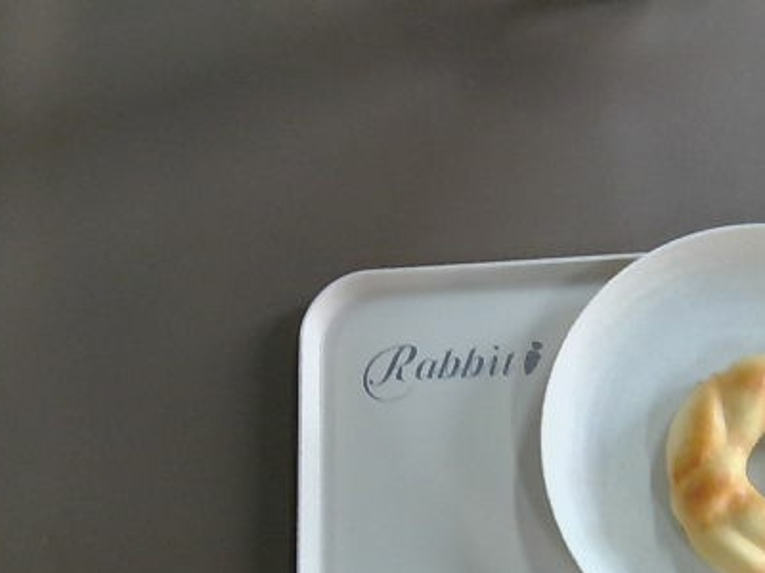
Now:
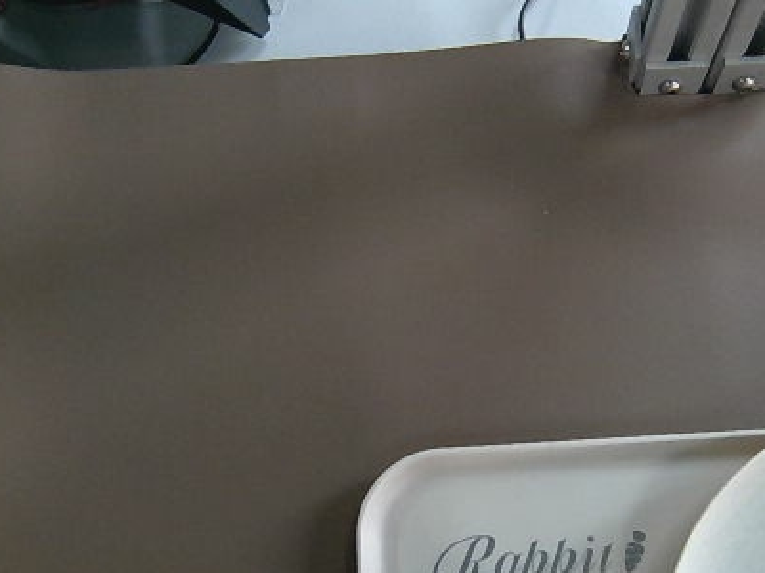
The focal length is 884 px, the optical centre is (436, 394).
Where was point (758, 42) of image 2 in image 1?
out of view
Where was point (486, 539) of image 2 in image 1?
[409, 348]
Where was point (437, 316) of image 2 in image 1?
[375, 169]
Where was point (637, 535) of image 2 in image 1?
[535, 345]
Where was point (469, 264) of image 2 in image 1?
[405, 126]
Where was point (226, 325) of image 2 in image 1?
[199, 178]
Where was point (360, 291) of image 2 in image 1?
[312, 149]
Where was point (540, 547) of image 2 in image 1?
[454, 354]
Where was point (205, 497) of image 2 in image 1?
[177, 316]
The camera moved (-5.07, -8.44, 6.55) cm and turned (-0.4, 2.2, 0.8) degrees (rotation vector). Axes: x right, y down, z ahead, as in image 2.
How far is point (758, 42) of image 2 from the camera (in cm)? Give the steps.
Match in image 1: out of view, so can't triangulate
Depth by eye ≈ 37.1 cm
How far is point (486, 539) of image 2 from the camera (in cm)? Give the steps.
Match in image 1: (409, 348)
Lens distortion: small
With the camera's turn undone = (409, 348) rotated by (0.4, -2.2, -0.8) degrees = (374, 342)
Shift in y = 342 - 539 = -197 px
Pixels from centre = 342 - 394 = -52 px
Depth = (focal length · move down - pixels from centre · move ahead) / shift = (884 · (-8.44) - (-52) · 6.55) / (-197) = (-7460.96 - (-340.6)) / (-197) = -7120.36 / (-197) = 36.1 cm
